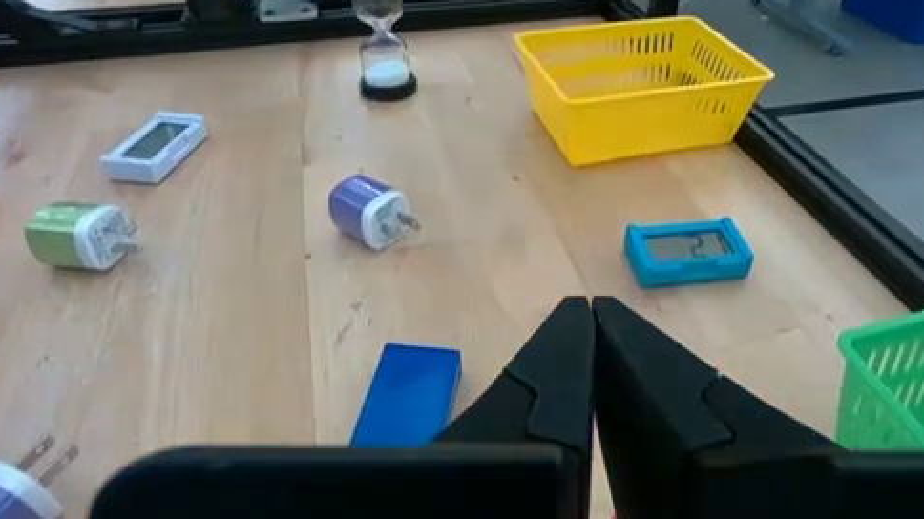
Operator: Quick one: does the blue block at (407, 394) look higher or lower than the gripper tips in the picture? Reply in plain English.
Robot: The blue block at (407, 394) is lower in the picture.
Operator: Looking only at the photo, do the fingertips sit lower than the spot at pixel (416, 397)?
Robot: No.
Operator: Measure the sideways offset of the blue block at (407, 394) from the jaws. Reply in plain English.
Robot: 0.061 m to the left or so.
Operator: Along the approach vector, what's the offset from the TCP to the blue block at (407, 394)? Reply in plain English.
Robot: The blue block at (407, 394): 0.117 m.
